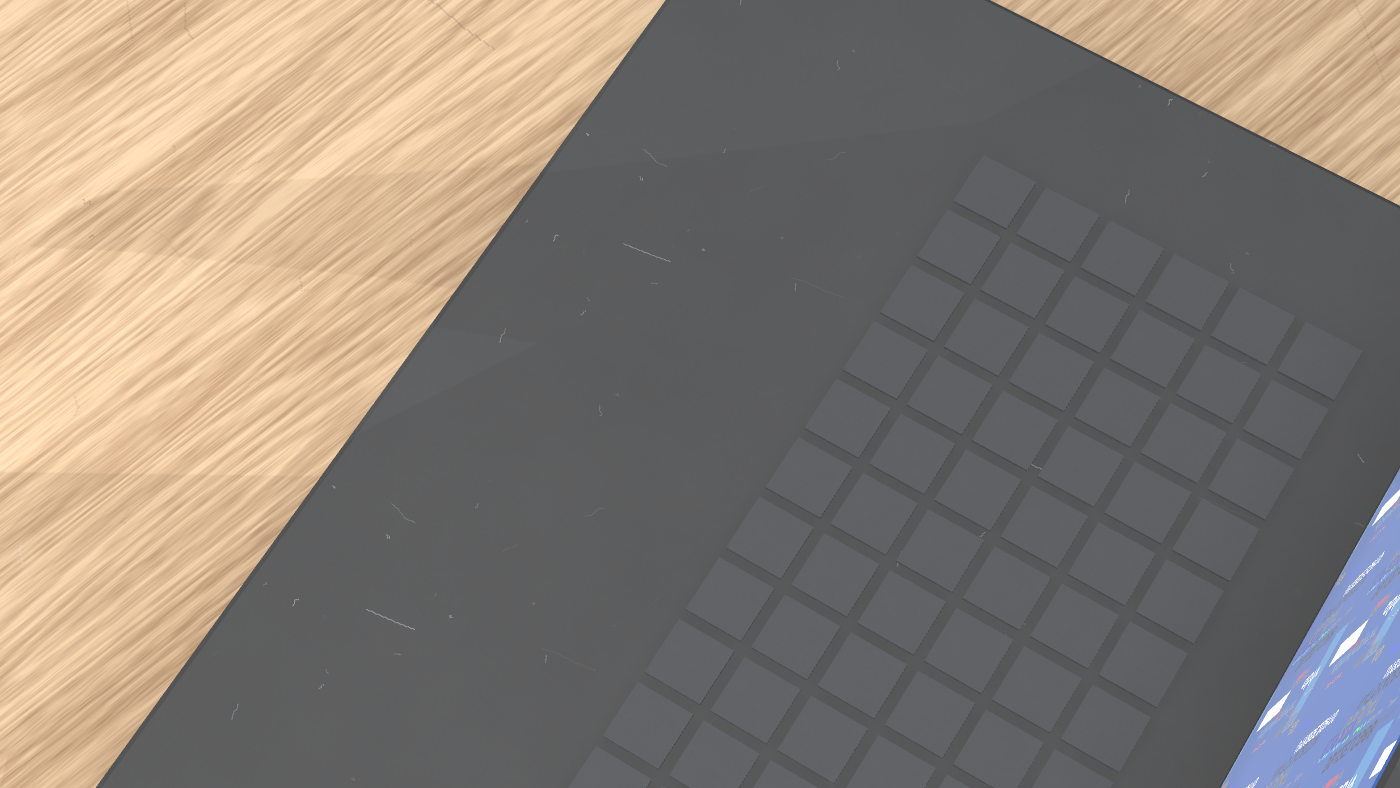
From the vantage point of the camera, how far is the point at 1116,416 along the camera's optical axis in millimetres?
695

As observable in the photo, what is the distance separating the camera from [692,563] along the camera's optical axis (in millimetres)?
683

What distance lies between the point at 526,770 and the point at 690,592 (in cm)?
6.0

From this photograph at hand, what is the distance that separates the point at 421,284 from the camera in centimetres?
73.0

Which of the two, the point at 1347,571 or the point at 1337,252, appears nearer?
the point at 1347,571

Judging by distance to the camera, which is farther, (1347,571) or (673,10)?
(673,10)

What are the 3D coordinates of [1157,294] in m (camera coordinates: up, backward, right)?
(0.026, -0.708, 0.118)

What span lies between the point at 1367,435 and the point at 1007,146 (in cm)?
12.1

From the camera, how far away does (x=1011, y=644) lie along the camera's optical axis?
67.2cm

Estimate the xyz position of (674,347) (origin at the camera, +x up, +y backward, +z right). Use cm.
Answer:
(1.2, -70.7, -0.7)

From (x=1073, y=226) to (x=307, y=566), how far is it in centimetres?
21.7

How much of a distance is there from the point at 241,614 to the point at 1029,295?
217 mm

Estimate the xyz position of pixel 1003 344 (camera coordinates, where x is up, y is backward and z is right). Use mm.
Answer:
(13, -704, 78)

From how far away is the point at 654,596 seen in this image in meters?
0.680

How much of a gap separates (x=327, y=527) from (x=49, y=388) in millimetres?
91

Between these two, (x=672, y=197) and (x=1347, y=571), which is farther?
(x=672, y=197)

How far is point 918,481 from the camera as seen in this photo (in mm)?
689

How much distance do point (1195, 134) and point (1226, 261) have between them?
1.50 inches

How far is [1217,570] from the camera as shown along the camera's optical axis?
67.7 cm

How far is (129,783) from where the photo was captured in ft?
2.180

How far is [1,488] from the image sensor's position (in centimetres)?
71.0
